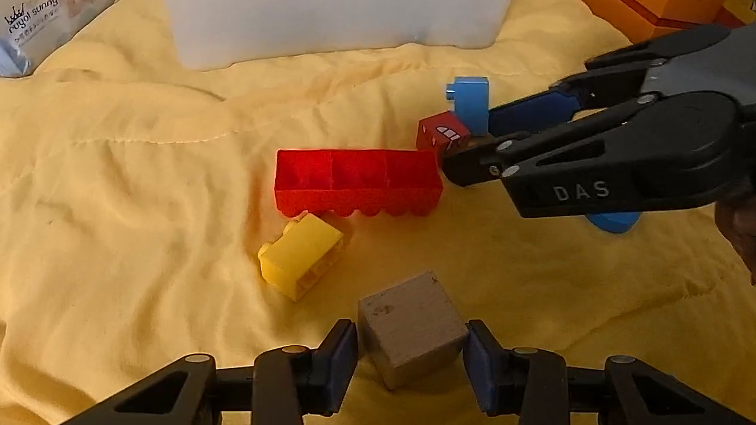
If detections are sorted by top-left-origin y in descending order, which comes first, the long red brick at (357, 180) or the wooden cube at (413, 337)?
A) the long red brick
B) the wooden cube

B) the wooden cube

After applying np.flipud to the image, which would appear higher, the yellow brick at (300, 255) or the long red brick at (357, 180)?
A) the long red brick
B) the yellow brick

B) the yellow brick

